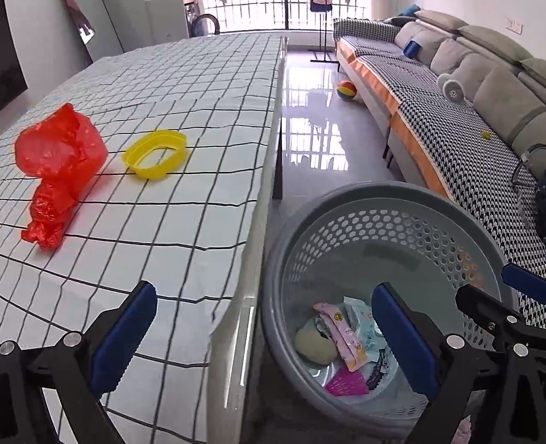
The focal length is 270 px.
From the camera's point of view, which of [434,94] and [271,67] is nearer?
[271,67]

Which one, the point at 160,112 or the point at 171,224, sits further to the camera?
the point at 160,112

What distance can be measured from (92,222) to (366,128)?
1842mm

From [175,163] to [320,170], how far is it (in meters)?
1.25

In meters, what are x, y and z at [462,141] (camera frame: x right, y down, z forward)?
(0.733, -0.298, 0.811)

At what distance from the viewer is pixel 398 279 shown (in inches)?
14.25

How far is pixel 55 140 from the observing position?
192 mm

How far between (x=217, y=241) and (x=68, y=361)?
0.16 meters

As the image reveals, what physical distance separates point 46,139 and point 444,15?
2620 millimetres

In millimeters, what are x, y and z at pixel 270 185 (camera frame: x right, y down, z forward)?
(-2, -36, 262)

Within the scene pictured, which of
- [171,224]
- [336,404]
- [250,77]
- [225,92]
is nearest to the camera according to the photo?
[336,404]

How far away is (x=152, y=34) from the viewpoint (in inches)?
67.08

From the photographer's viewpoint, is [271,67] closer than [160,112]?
No

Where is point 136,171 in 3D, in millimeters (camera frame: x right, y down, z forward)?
(-149, -54, 263)

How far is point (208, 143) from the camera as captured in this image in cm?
30.4

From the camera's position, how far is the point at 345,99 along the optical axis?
2.00 meters

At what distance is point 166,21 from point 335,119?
1630 millimetres

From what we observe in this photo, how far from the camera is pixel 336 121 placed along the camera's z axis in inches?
70.47

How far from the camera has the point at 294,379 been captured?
0.539 feet

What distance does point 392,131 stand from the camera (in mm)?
1233

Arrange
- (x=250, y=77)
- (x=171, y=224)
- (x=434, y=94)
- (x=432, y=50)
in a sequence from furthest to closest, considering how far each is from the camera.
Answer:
(x=432, y=50)
(x=434, y=94)
(x=250, y=77)
(x=171, y=224)

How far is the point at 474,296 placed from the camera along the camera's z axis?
0.12m

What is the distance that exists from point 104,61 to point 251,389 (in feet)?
3.83
